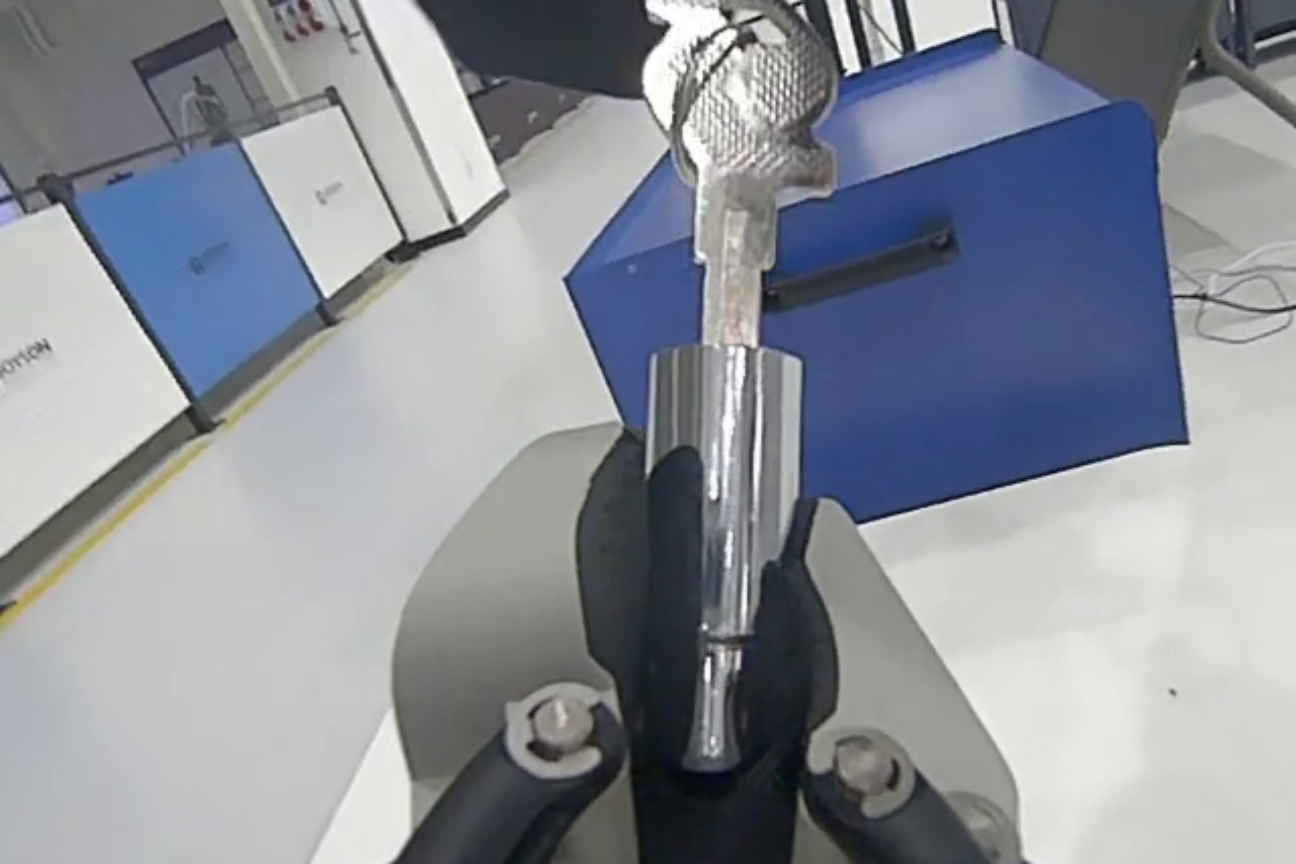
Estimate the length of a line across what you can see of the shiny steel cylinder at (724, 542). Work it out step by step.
Actual size: about 4.8 cm
Opposite edges: (724, 347), (724, 767)
Size in the image = 767 - 347 = 420 px
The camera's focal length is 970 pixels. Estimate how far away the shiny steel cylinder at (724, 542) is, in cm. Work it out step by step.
Distance from the camera = focal length * actual size / size in the image = 970 * 4.8 / 420 = 11.1 cm
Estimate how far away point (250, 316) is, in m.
4.72
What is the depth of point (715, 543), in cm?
10.9
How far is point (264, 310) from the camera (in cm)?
484.4
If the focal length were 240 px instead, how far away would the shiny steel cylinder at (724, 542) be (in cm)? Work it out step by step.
Distance from the camera = focal length * actual size / size in the image = 240 * 4.8 / 420 = 2.7 cm
